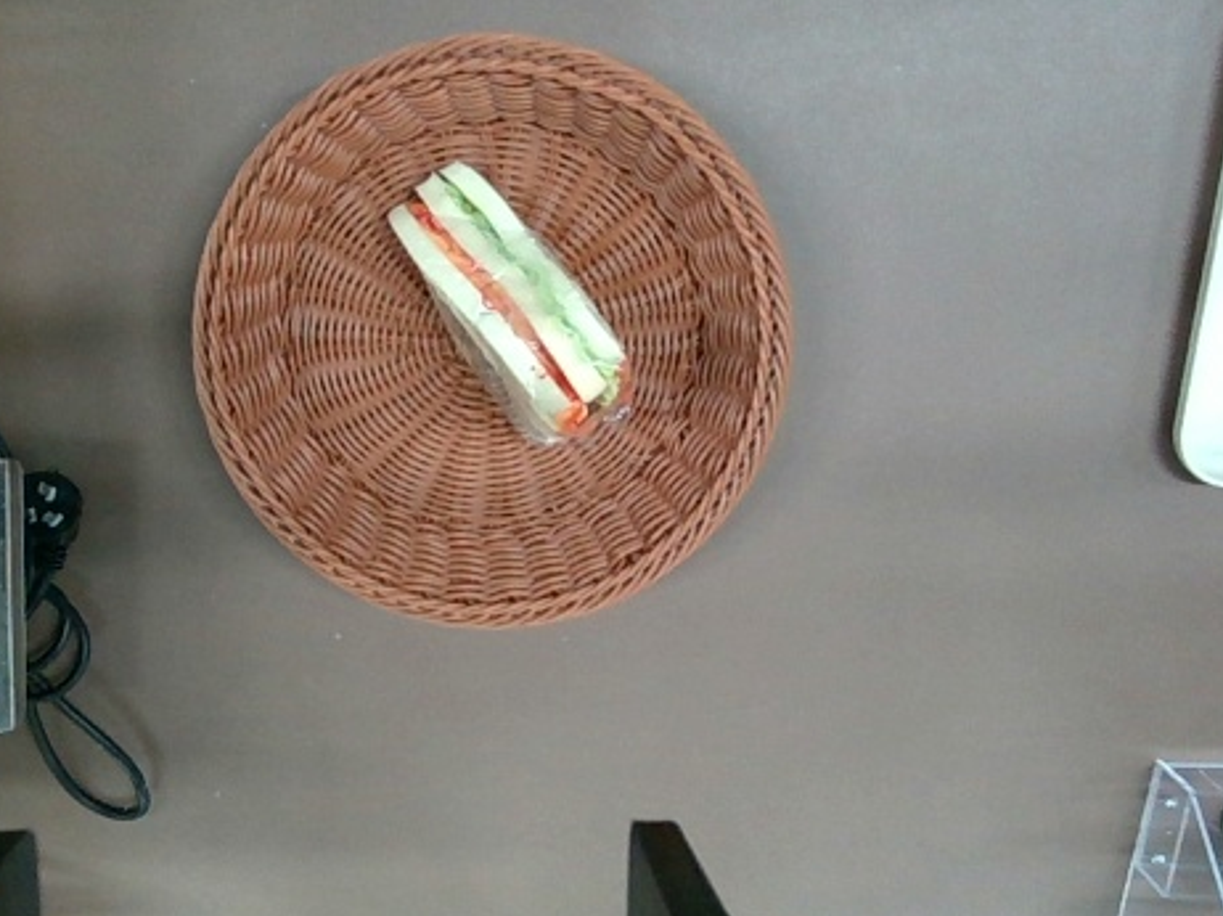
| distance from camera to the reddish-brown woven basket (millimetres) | 553 |
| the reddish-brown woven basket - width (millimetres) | 290 |
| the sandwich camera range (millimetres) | 454 |
